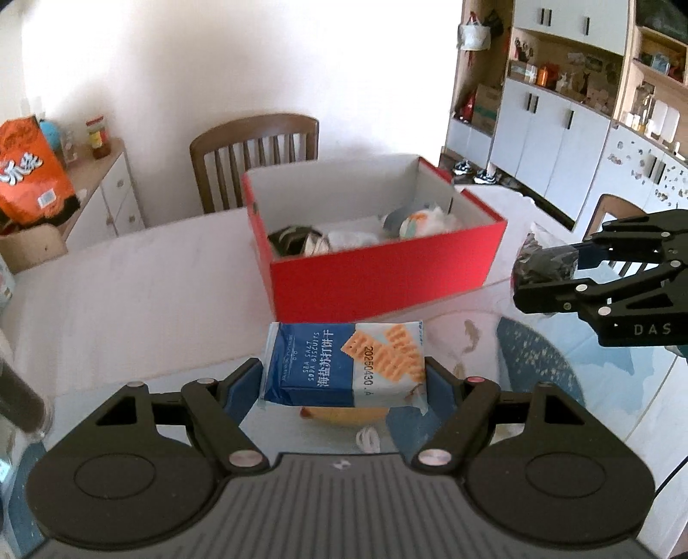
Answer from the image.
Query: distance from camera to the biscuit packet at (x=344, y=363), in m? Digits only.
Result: 0.139
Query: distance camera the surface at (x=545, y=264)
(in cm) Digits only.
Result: 17.5
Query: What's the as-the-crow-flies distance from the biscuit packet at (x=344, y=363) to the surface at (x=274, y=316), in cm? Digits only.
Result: 23.4
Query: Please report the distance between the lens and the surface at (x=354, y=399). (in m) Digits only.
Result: 0.133
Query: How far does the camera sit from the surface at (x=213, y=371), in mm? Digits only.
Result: 304
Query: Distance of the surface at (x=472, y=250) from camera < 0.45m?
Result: yes
